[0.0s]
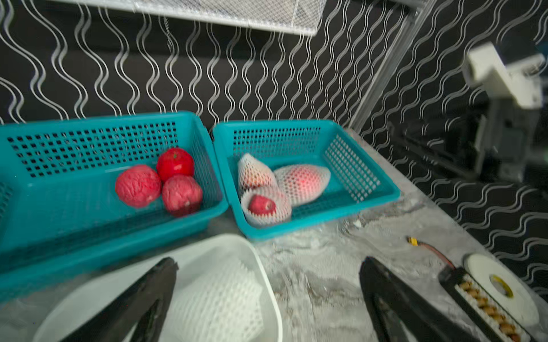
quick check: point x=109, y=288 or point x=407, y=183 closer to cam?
point x=109, y=288
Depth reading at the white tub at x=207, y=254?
roughly 11 inches
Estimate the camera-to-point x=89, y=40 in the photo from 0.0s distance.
roughly 12 inches
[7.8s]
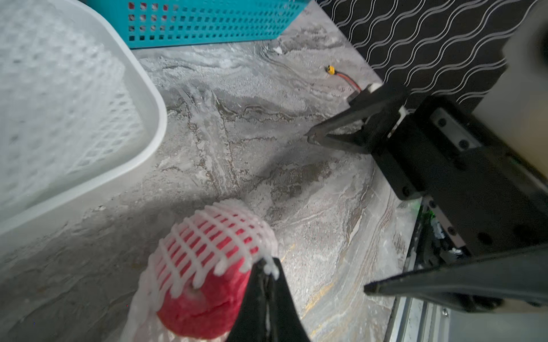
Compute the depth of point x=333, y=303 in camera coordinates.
roughly 9 inches
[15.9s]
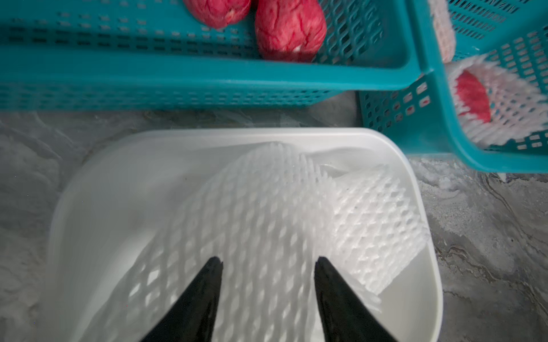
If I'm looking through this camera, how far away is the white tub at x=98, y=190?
roughly 4 inches
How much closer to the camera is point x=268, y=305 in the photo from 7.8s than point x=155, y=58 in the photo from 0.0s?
11 inches
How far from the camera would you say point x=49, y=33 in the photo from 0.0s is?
roughly 11 inches
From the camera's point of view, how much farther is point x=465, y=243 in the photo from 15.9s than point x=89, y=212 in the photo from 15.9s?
roughly 5 inches
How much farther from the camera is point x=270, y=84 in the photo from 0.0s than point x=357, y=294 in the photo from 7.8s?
10 inches
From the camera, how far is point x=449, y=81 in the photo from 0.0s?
roughly 21 inches
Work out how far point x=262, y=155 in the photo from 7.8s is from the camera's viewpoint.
roughly 10 inches
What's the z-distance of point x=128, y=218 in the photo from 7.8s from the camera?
roughly 7 inches
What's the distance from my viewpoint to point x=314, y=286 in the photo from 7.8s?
roughly 9 inches
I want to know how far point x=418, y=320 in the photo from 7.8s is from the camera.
roughly 10 inches
